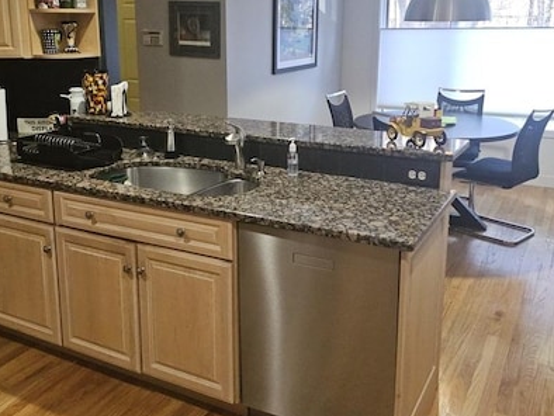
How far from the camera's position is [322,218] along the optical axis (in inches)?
80.5

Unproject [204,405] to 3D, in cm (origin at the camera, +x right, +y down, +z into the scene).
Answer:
(-30, 81, 254)

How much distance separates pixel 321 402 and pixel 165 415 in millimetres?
688

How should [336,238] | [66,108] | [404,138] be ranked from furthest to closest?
1. [66,108]
2. [404,138]
3. [336,238]

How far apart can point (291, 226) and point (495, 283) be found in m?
2.15

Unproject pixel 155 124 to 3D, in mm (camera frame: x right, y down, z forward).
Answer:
(-622, -429, 3004)

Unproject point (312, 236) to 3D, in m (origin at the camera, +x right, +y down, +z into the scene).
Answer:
(0.12, 0.09, 2.02)

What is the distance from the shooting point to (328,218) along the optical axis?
2.04 metres

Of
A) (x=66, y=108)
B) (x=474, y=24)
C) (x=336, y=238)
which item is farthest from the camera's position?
(x=474, y=24)

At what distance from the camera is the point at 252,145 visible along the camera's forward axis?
9.02ft

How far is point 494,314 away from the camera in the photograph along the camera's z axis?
10.9ft

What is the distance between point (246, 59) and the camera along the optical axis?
188 inches

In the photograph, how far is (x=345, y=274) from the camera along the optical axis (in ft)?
6.59

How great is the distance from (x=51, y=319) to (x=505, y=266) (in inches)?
110

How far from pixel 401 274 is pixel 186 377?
103cm

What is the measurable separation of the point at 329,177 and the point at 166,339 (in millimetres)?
943

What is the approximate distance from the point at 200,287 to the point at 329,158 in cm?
79

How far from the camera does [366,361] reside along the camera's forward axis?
2070 millimetres

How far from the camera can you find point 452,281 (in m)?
3.73

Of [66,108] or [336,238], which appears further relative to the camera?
[66,108]

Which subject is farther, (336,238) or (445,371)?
(445,371)

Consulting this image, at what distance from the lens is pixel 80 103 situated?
3.27 meters

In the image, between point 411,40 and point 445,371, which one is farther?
point 411,40
